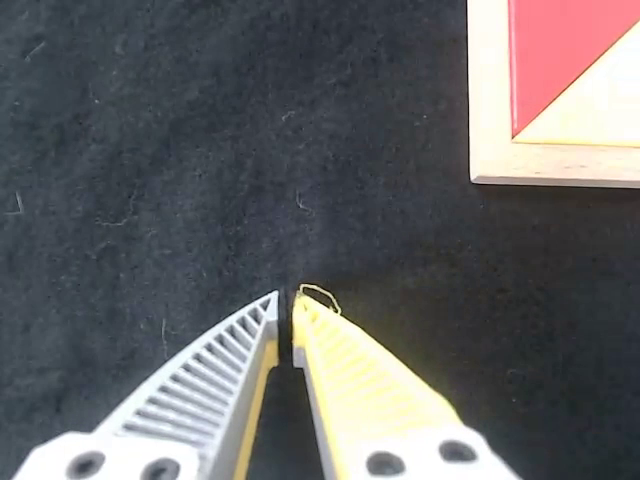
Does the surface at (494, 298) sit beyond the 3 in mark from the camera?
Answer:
Yes.
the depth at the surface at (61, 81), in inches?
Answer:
5.6
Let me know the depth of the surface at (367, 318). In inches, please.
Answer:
5.2
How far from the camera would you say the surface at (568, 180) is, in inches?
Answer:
5.3
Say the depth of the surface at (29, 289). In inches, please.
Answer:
5.3
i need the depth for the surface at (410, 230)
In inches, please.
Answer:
5.3
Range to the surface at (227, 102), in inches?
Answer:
5.5
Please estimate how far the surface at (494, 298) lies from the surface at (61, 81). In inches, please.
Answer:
5.8
